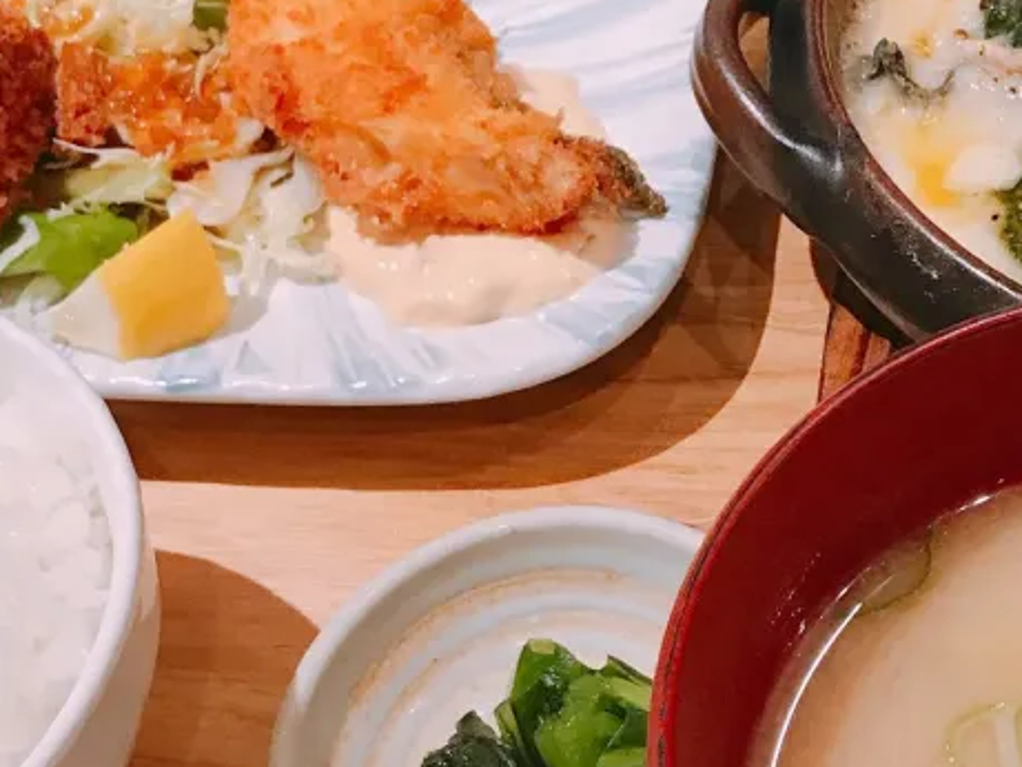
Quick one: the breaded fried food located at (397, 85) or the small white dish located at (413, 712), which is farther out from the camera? the breaded fried food
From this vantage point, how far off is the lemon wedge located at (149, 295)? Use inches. about 18.3 in
